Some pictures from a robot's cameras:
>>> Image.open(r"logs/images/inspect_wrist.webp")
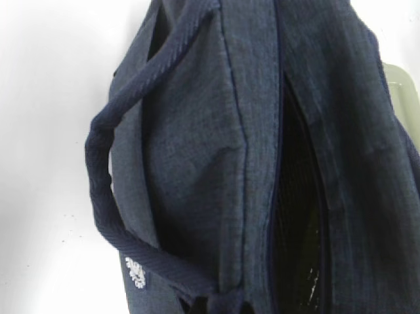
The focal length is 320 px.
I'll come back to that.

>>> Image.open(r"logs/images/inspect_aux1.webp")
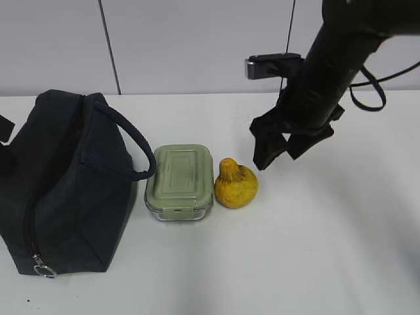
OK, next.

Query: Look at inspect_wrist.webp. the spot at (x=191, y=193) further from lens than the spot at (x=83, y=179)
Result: No.
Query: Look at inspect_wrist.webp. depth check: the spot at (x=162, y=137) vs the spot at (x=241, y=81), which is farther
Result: The more distant is the spot at (x=162, y=137).
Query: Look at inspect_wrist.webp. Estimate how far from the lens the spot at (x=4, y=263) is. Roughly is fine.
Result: It's about 26 cm away.
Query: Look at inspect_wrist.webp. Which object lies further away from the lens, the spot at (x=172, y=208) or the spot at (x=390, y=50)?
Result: My answer is the spot at (x=390, y=50).
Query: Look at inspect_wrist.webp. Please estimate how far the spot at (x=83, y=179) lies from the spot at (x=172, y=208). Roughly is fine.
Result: My estimate is 18 cm.
